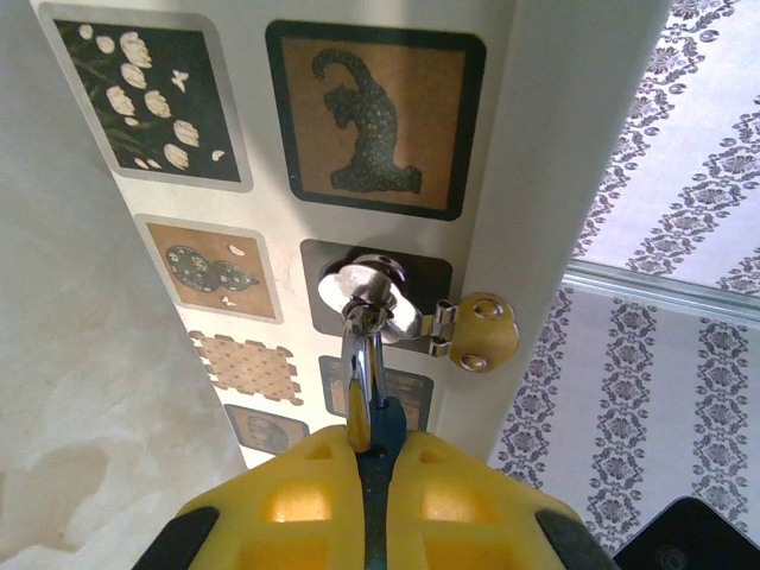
Along the horizontal axis of the image, is the brass-coloured knob at (487, 333) left or right of the chrome fitting at (362, 285)?
A. left
B. right
B. right
Would the gripper's fingertips be past the brass-coloured knob at (487, 333) after a 2 centimetres push forward?
A. No
B. Yes
B. Yes
